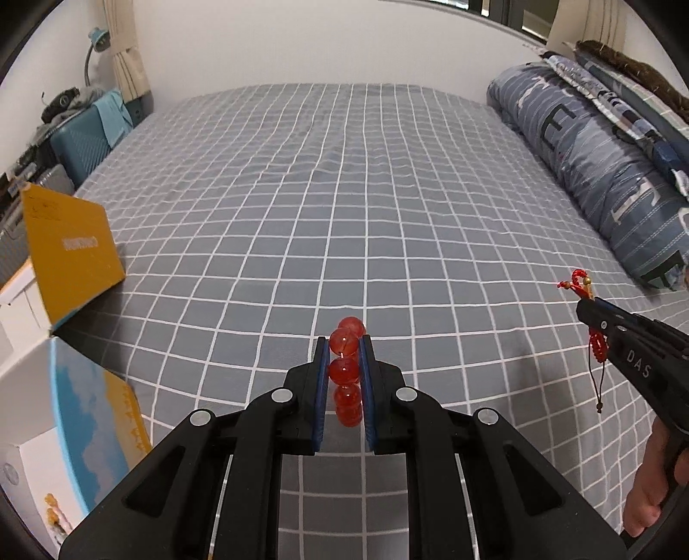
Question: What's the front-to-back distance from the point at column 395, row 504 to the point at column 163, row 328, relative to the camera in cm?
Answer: about 9.1 cm

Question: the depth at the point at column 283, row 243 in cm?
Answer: about 33.9 cm

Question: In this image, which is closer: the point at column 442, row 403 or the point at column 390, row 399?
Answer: the point at column 390, row 399

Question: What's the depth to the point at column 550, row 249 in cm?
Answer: about 35.4 cm

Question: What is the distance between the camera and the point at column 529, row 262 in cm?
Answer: about 33.2 cm

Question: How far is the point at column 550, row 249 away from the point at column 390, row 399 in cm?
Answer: about 45.5 cm

